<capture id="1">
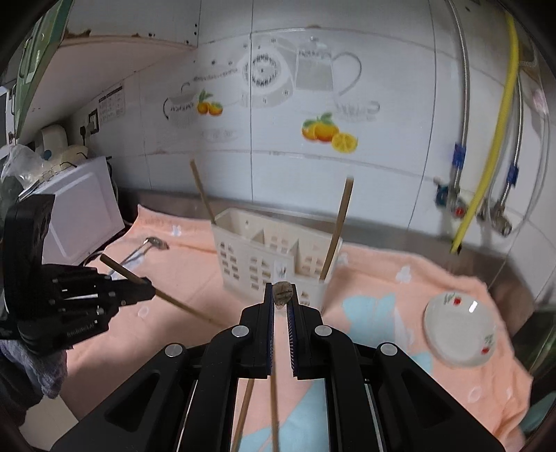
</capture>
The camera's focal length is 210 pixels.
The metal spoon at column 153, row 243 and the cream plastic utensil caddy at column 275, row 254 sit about 0.353 m from each other.
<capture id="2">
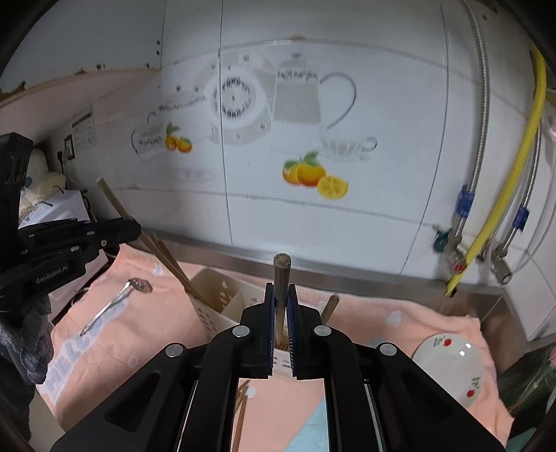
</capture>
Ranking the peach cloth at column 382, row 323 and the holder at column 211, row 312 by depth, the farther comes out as the peach cloth.
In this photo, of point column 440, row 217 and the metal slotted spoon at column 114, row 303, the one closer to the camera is point column 440, row 217.
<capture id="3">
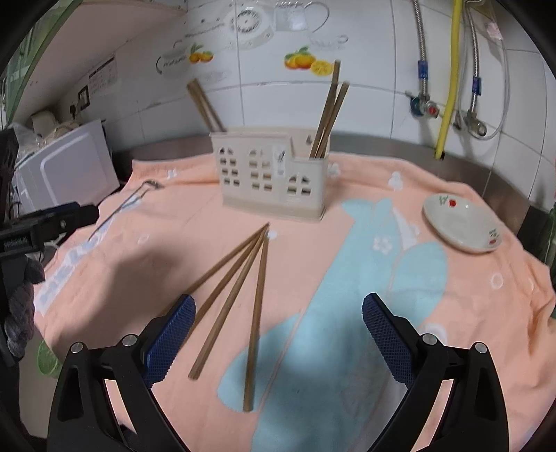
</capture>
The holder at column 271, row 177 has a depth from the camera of 0.322 m.
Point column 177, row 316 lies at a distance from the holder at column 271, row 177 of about 0.272 m.
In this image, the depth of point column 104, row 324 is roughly 0.197 m.
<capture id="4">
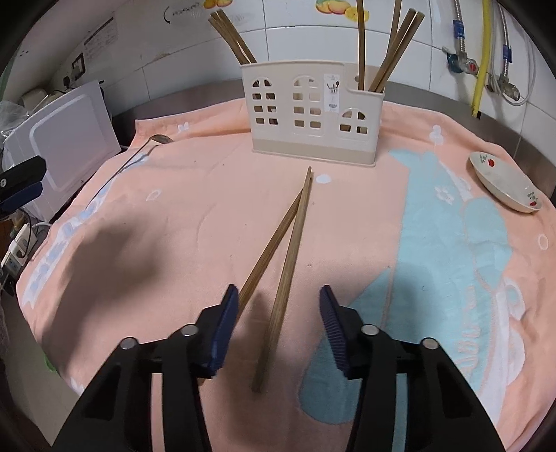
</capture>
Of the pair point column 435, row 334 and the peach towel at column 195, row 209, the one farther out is the peach towel at column 195, row 209.
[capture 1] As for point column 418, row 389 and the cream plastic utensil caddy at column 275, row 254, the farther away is the cream plastic utensil caddy at column 275, row 254.
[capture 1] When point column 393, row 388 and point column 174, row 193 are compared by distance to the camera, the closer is point column 393, row 388.
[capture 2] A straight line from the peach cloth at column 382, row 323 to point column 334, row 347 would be 0.384 m long.
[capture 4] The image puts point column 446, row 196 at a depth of 0.217 m.
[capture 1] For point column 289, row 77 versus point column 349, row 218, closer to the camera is point column 289, row 77.
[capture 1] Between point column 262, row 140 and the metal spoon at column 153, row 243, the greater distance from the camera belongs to the metal spoon at column 153, row 243.
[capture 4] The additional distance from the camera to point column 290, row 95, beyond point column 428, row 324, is 0.113 m.
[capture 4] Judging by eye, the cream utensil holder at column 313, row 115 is 0.242 m from the camera.
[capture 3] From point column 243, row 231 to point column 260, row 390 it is 0.237 m.
